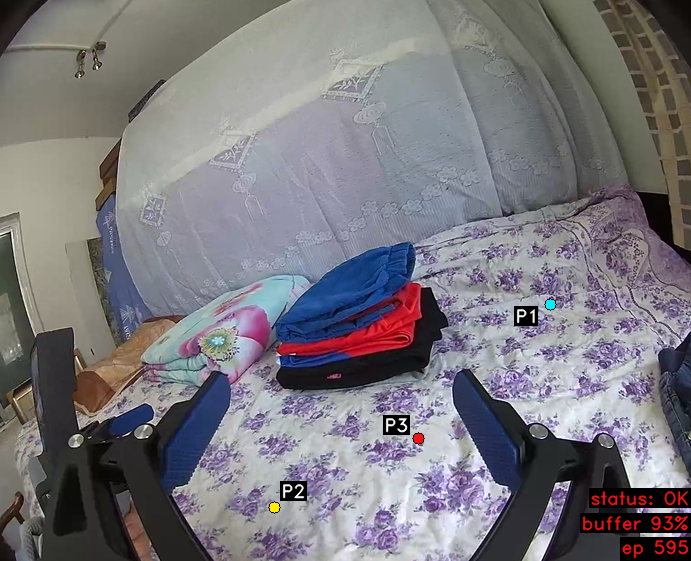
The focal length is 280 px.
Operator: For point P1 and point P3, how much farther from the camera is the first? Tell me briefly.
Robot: 14.3 cm more distance.
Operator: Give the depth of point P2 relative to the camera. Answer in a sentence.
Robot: The depth is 21.9 cm.
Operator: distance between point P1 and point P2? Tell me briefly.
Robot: Estimated: 54.0 cm.
